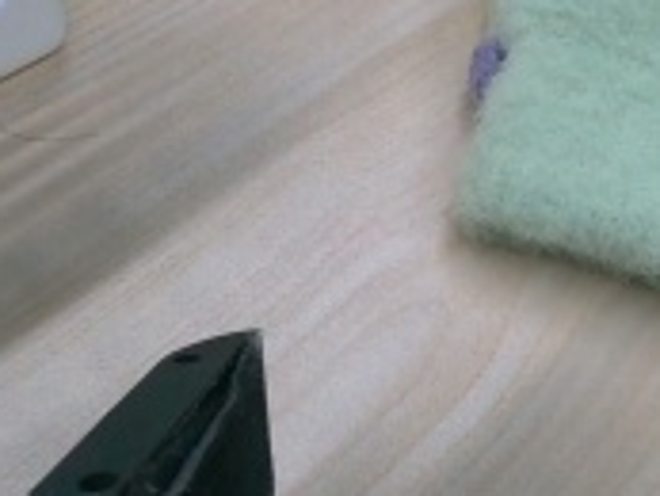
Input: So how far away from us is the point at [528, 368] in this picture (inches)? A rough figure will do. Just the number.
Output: 5
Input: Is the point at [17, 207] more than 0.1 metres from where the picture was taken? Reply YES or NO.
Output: YES
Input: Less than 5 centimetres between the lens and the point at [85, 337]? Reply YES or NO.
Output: NO
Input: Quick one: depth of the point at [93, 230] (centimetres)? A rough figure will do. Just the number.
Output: 15
